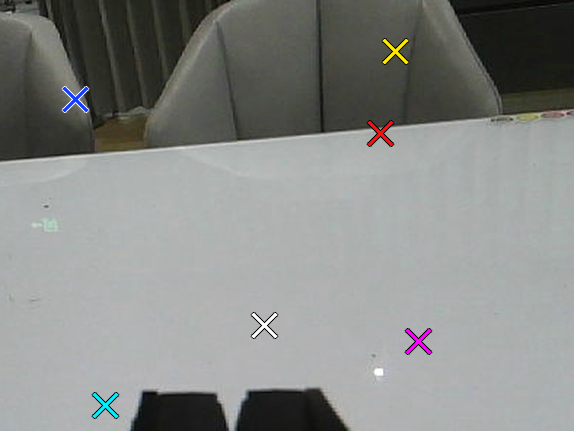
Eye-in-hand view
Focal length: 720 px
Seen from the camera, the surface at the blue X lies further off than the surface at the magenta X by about 64.3 cm.
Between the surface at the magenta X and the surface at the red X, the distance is 44.6 cm.
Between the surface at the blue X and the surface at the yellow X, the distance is 48.9 cm.
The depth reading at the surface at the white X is 49.8 cm.
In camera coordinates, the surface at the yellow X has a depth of 101.7 cm.
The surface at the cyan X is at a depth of 42.6 cm.
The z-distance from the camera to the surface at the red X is 87.4 cm.
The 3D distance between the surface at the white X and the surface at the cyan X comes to 12.5 cm.
